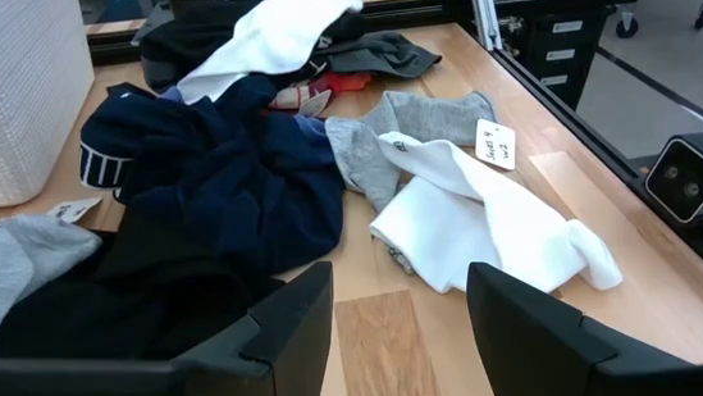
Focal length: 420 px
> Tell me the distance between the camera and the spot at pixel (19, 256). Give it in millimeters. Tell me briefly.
It's roughly 233 millimetres from the lens.
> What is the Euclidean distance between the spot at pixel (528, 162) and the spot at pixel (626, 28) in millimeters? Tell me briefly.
Around 3001 millimetres, point to point.
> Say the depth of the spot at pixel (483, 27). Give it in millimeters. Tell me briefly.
That's 524 millimetres.
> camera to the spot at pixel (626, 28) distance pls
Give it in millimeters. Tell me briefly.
That's 2627 millimetres.
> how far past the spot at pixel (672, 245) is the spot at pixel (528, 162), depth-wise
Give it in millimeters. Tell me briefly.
Just about 78 millimetres.
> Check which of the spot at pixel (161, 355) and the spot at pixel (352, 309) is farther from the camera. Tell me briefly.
Looks like the spot at pixel (352, 309).
